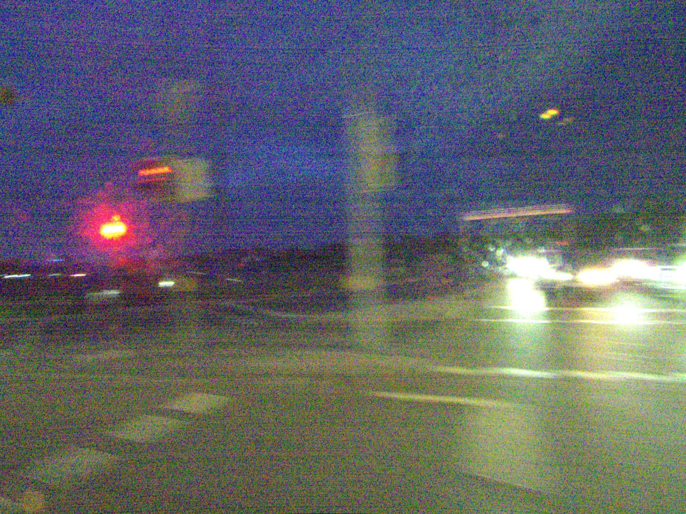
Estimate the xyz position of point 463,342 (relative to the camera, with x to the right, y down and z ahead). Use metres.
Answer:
(1.97, 1.35, 6.95)

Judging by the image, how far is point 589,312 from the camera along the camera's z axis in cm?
1052

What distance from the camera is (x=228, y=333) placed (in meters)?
8.36

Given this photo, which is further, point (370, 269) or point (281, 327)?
point (281, 327)

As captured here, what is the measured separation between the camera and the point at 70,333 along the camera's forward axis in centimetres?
892

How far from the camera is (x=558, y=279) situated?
533 inches

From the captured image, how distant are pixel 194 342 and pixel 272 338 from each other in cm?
137

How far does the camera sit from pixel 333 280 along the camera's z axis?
22811 millimetres

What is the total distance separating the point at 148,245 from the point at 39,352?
627 inches

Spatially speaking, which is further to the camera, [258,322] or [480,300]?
[480,300]

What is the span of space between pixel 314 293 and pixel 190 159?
11652mm

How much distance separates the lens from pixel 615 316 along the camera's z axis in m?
9.74

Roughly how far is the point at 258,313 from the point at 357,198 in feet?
20.4

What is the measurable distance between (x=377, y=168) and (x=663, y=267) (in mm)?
12118

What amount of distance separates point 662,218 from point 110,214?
91.2 metres

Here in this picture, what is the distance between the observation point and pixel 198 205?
6.44 meters

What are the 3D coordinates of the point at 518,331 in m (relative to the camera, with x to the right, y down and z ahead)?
(3.26, 1.34, 7.98)

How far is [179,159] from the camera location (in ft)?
20.5

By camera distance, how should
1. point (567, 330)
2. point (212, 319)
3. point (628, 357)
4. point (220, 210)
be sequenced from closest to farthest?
point (628, 357) < point (567, 330) < point (212, 319) < point (220, 210)

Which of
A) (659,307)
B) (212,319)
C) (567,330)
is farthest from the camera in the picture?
(659,307)

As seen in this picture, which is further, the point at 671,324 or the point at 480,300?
the point at 480,300

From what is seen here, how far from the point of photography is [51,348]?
7160mm

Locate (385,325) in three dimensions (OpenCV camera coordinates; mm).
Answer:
(871, 1378, 8778)
